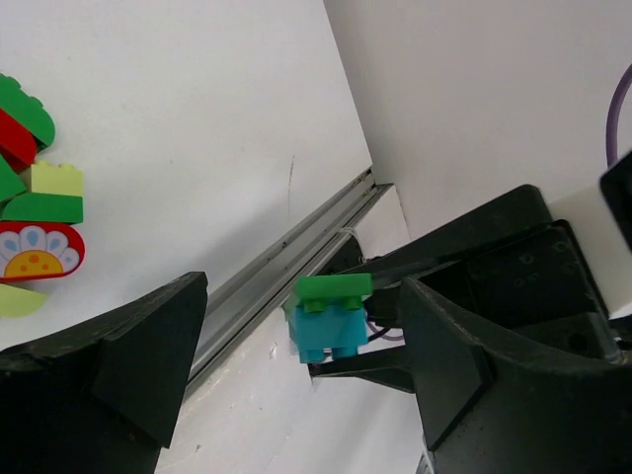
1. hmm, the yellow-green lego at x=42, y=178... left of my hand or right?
left
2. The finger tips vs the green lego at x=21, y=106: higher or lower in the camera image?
lower
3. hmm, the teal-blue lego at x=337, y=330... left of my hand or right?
right
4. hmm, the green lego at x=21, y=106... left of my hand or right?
left
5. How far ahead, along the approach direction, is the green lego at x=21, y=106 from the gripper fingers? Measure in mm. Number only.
145
